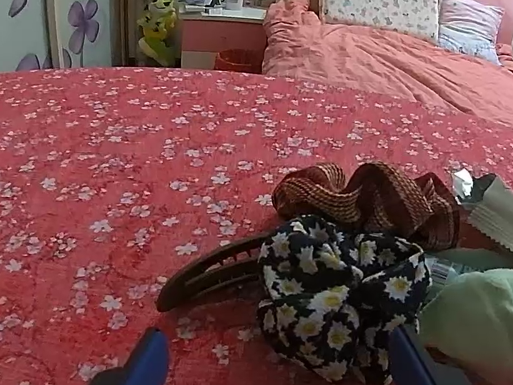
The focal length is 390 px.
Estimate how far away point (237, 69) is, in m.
1.61
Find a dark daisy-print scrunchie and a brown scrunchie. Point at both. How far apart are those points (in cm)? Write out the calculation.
Dark daisy-print scrunchie: pixel (339, 289), depth ~ 13.2 cm
Brown scrunchie: pixel (377, 199), depth ~ 16.1 cm
Offset across the image ~ 4.0 cm
Depth offset = 16.1 - 13.2 = 2.9 cm
Straight-line distance = sqrt(offset across the image**2 + depth offset**2) = sqrt(4.0**2 + 2.9**2) = 4.9 cm
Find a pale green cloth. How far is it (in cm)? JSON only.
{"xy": [502, 323], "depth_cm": 13.6}
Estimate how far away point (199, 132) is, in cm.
28.5
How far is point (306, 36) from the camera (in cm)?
132.7
